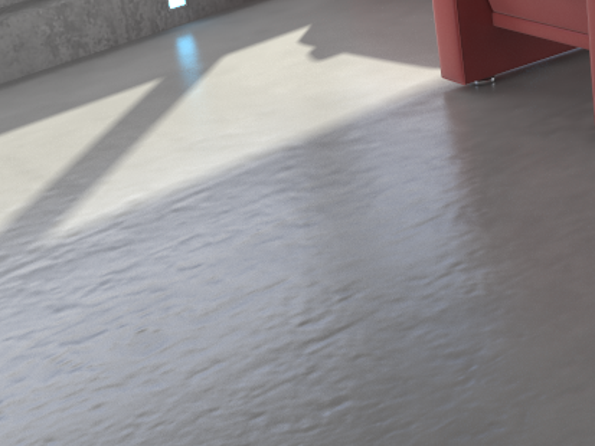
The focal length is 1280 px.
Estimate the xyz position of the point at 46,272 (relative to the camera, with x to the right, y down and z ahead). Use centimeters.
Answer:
(-82, 16, 419)

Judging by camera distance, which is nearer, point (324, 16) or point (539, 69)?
point (539, 69)

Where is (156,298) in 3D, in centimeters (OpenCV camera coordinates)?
(-43, 23, 388)

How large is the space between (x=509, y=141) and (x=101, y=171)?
1591 mm

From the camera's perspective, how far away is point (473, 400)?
3.05 m

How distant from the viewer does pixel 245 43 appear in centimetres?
648

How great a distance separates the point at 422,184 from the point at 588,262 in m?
0.88

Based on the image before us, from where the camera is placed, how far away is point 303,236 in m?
4.12

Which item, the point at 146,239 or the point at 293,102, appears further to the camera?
the point at 293,102

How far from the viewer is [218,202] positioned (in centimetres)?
453

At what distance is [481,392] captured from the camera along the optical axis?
3.08m

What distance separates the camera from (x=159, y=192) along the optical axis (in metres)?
4.72

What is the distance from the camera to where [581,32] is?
465 cm

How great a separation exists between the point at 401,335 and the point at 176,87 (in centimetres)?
284

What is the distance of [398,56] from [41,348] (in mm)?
2700

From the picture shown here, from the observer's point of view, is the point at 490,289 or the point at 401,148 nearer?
the point at 490,289

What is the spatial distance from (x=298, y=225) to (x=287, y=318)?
0.66 metres

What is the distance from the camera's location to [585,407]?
116 inches

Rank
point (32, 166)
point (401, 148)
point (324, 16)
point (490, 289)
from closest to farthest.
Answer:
point (490, 289) < point (401, 148) < point (32, 166) < point (324, 16)

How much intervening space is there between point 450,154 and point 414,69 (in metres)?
1.11

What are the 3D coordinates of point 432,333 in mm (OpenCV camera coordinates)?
(362, 294, 3394)

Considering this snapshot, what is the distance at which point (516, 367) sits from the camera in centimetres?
316

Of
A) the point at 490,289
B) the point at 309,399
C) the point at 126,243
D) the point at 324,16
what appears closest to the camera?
the point at 309,399
